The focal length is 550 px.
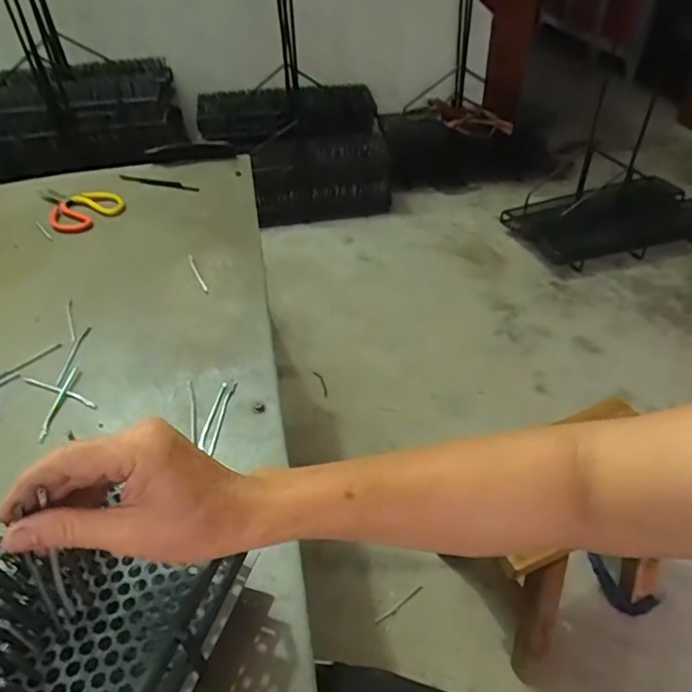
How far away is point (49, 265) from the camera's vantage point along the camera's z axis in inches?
31.68

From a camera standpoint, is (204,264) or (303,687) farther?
(204,264)

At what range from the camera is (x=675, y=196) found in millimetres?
1861

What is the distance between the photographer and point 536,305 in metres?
1.643

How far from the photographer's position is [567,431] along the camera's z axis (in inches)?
14.01

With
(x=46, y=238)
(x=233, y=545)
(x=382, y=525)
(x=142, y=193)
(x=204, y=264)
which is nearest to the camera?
(x=233, y=545)

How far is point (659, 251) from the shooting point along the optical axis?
178.9cm

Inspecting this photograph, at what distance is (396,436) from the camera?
130.5 cm

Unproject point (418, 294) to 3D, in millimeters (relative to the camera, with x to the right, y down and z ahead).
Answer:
(219, -156, 1677)

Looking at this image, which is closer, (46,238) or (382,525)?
(382,525)

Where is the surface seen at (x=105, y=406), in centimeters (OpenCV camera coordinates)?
(-26.1, 6.6, 59.6)

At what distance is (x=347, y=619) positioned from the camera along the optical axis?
960 mm

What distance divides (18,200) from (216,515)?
37.28 inches

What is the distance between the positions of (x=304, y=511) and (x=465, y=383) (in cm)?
111.0

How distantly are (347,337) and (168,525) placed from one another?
123.8 cm

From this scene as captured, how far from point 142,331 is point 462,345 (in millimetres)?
972

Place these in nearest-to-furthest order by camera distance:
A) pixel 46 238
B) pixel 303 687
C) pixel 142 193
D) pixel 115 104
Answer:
pixel 303 687 < pixel 46 238 < pixel 142 193 < pixel 115 104

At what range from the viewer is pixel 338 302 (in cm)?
159.6

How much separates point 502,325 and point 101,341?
115.9 centimetres

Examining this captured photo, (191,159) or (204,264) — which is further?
(191,159)

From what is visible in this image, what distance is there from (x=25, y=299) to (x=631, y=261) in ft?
5.594

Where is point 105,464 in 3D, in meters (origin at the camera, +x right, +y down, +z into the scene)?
(-0.120, 0.059, 0.275)

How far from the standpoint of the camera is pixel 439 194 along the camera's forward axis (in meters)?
2.275
